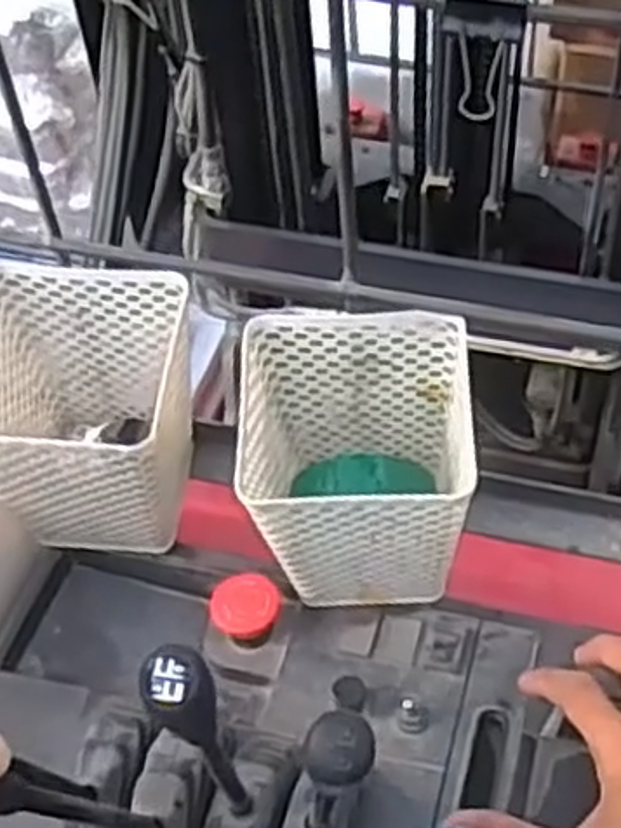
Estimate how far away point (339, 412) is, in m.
0.56
